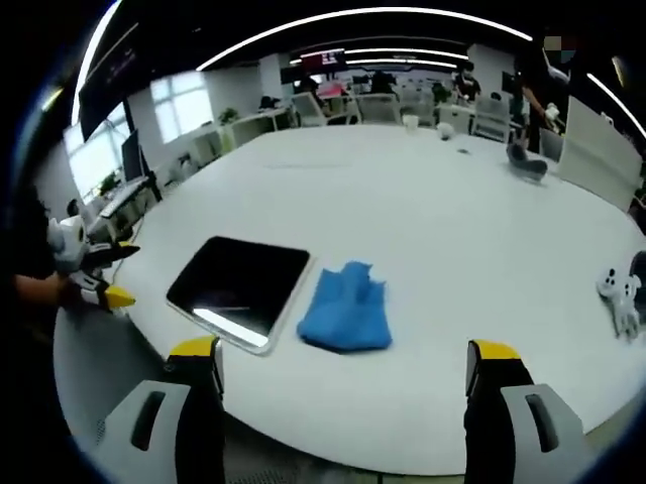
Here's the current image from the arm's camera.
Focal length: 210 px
[INFO] depth at the spot at (180, 162): 363.2 cm.
[INFO] the spot at (305, 198) depth (from camera): 44.3 cm.
[INFO] distance camera to the spot at (377, 142): 71.6 cm.
[INFO] camera range to the spot at (425, 283): 24.9 cm.
[INFO] the spot at (302, 208) range from camera: 41.2 cm.
[INFO] depth at the spot at (216, 82): 360.5 cm.
